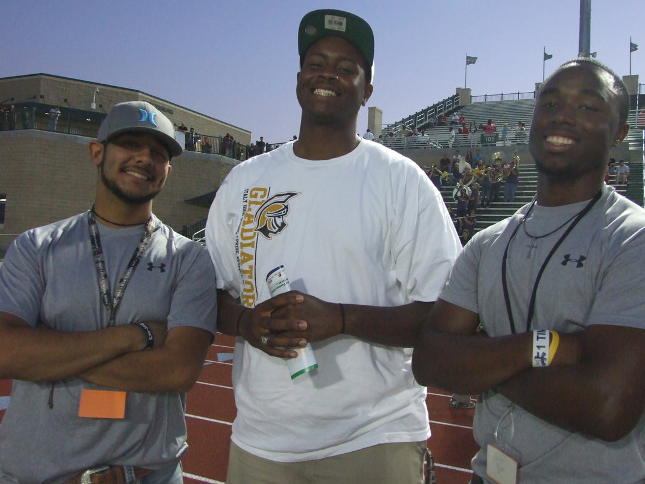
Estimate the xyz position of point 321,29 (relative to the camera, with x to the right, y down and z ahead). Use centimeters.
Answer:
(0, -78, 206)

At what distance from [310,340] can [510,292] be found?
622mm

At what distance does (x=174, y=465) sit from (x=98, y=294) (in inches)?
25.9

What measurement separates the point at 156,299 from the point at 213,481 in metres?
2.23

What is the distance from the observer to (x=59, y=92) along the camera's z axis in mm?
28287

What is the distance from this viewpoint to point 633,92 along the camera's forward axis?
1257 inches

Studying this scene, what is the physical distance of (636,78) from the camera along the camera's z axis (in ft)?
103

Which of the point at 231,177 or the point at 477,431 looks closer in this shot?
the point at 477,431

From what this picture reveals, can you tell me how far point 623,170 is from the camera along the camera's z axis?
16.2 metres

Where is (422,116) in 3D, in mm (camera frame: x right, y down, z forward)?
(5883, -7419, 32864)

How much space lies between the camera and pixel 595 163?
1.65 meters

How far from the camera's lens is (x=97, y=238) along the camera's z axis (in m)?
2.04

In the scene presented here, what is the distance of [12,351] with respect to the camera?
176cm

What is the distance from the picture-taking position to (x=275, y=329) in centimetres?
172

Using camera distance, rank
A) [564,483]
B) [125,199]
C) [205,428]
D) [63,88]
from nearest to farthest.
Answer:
[564,483], [125,199], [205,428], [63,88]

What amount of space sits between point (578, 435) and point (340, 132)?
4.11 ft

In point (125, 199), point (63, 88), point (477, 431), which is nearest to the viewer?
point (477, 431)

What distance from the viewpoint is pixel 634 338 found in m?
1.38

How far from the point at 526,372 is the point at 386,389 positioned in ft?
1.69

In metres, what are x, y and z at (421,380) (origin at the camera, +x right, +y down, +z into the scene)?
(0.32, 0.44, 1.78)

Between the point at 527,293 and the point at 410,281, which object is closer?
the point at 527,293

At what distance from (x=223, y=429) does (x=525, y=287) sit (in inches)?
145
